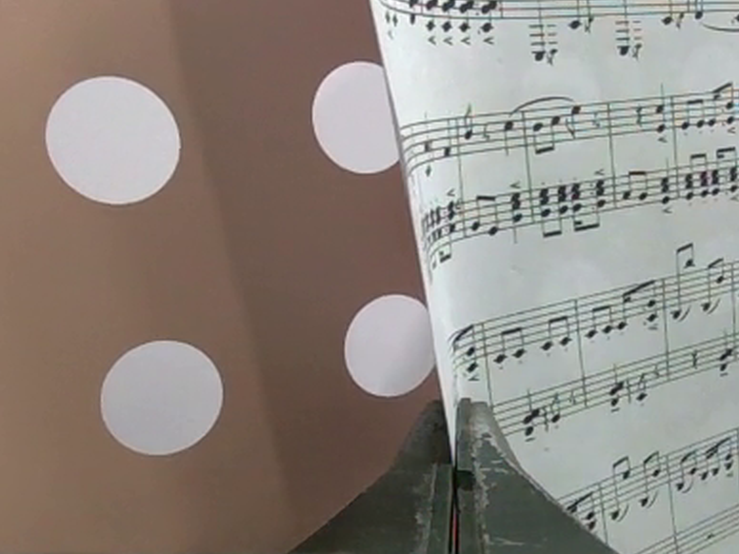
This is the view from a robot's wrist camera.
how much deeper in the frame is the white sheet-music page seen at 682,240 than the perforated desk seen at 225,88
Around 3 centimeters.
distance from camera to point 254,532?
Around 15 centimeters.
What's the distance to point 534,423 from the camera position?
Around 16 centimeters.
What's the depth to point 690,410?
Around 18 centimeters.
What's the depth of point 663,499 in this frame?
Around 17 centimeters.
